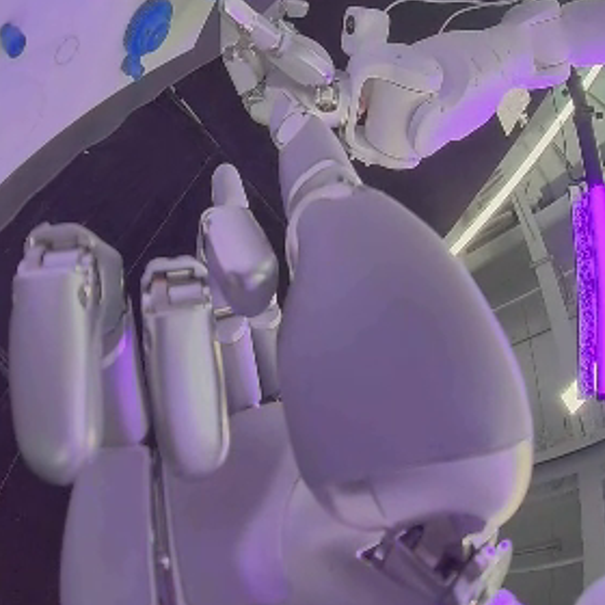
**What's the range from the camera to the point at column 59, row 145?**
The point at column 59, row 145 has a depth from the camera of 22.7 cm.

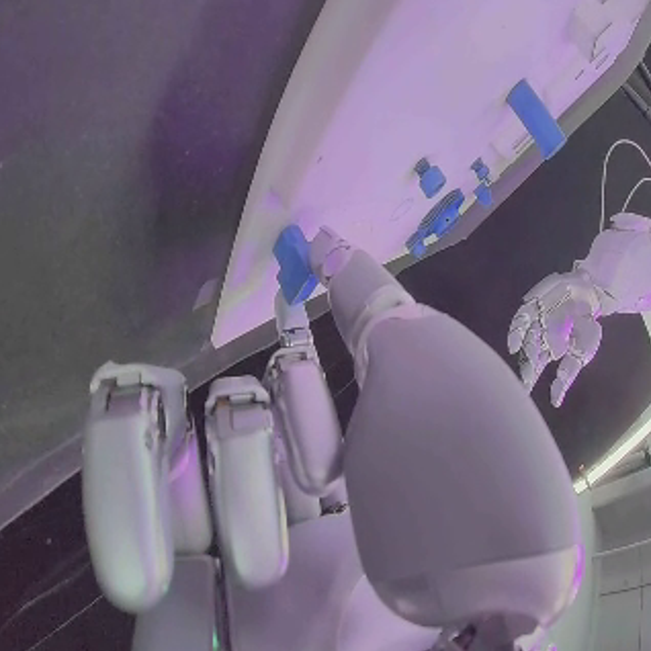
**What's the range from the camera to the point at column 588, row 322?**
The point at column 588, row 322 has a depth from the camera of 23.5 cm.

